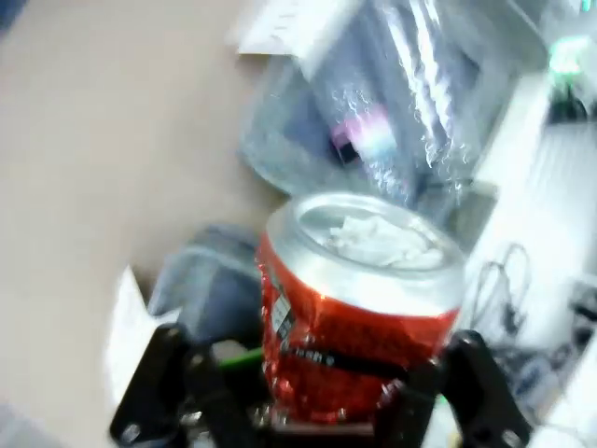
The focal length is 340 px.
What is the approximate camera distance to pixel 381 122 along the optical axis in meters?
0.270

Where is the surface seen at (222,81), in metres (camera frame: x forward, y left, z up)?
(0.306, 0.075, 0.145)

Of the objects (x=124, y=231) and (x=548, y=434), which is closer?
(x=124, y=231)

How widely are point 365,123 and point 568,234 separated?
1.921 ft

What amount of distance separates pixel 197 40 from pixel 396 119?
0.691 feet

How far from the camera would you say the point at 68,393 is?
34.0 cm

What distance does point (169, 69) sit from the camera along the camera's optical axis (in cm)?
29.6

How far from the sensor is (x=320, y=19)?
0.216 m

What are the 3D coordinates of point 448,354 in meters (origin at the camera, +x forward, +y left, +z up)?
(0.106, -0.053, -0.044)

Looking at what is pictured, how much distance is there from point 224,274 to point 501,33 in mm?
387

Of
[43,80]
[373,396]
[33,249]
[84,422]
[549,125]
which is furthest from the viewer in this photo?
[549,125]

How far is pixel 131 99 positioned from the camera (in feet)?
0.972

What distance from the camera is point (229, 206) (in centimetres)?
32.7

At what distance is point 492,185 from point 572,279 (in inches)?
21.29

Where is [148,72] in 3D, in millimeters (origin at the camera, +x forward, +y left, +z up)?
(294, 151, 158)

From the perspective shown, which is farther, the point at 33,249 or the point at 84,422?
the point at 84,422

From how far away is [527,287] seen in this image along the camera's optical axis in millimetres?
550

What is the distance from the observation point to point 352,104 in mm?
271

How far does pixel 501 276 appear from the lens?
534mm

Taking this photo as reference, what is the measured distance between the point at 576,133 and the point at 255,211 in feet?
2.210

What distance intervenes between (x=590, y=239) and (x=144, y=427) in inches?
33.33

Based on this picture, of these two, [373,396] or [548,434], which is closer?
[373,396]

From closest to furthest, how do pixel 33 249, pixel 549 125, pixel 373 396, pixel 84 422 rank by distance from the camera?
pixel 373 396
pixel 33 249
pixel 84 422
pixel 549 125
